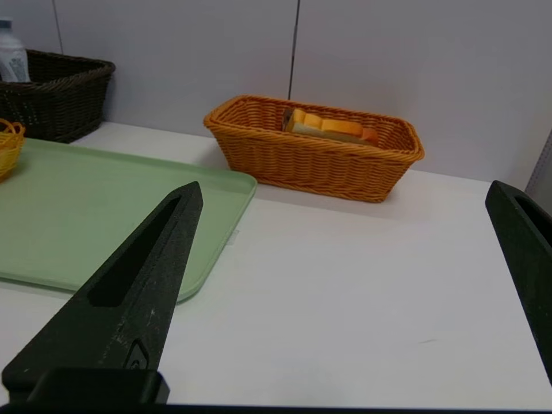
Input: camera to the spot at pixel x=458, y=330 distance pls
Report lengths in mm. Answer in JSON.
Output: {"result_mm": 307}
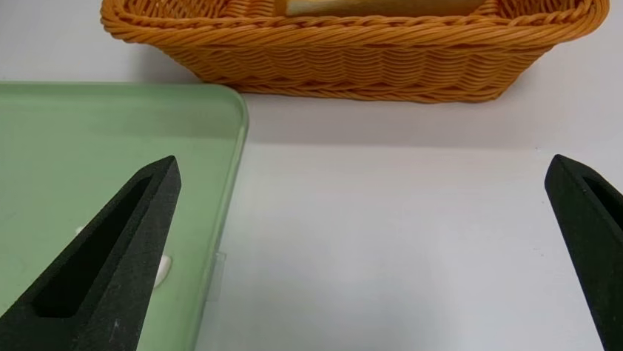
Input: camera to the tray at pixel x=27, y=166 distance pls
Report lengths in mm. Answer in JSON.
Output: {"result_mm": 346}
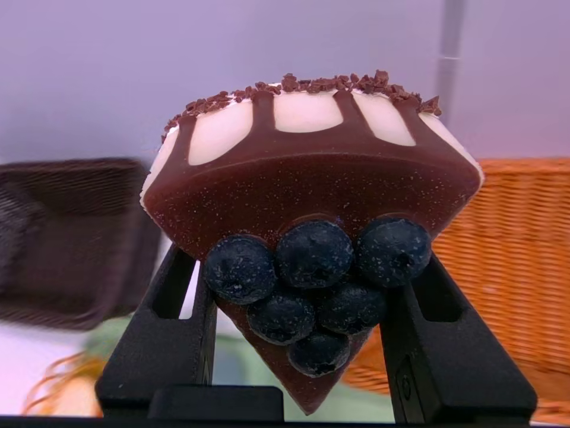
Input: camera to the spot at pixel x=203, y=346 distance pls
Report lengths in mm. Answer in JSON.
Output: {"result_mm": 85}
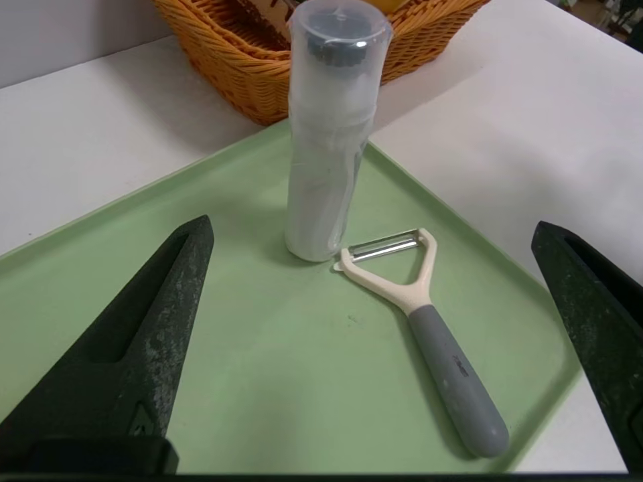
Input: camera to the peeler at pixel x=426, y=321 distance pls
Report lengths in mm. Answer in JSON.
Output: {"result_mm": 248}
